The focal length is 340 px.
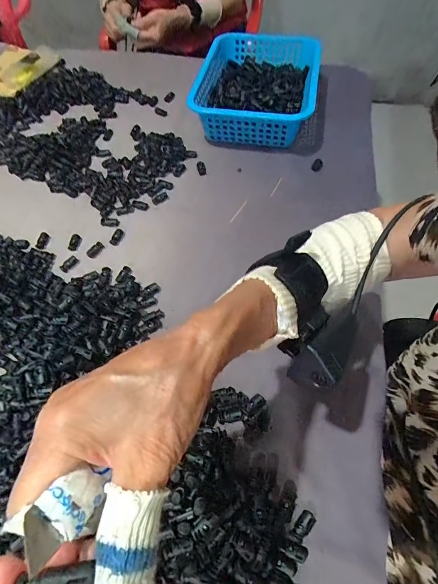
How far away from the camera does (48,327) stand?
42.2 centimetres

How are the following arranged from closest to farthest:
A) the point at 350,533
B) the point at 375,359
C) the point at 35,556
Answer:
the point at 35,556 → the point at 350,533 → the point at 375,359

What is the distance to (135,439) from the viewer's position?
141 millimetres

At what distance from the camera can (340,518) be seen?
0.33 m

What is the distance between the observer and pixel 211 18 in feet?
3.01

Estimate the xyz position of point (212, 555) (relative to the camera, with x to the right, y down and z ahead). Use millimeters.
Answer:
(-5, 231, 296)

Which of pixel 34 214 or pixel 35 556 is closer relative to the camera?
pixel 35 556

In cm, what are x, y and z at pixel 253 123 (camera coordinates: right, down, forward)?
(6.0, -29.4, 59.0)

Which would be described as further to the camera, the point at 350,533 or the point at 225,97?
the point at 225,97

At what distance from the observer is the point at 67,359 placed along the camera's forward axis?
0.38 meters

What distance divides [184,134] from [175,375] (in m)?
0.57

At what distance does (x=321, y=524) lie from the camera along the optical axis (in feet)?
1.07

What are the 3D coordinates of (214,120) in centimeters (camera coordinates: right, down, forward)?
(-0.8, -30.6, 60.4)

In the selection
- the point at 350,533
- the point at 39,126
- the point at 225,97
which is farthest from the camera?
the point at 39,126

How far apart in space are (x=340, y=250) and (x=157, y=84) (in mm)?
957

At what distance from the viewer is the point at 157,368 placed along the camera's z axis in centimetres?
15.8

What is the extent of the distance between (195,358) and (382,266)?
199 millimetres

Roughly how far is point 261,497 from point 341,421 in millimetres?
117

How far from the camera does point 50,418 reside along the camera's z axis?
0.469 feet

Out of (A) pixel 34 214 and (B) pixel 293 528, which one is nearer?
(B) pixel 293 528

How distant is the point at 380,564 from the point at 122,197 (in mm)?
577

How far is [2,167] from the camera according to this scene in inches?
25.08

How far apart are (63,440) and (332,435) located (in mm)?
309
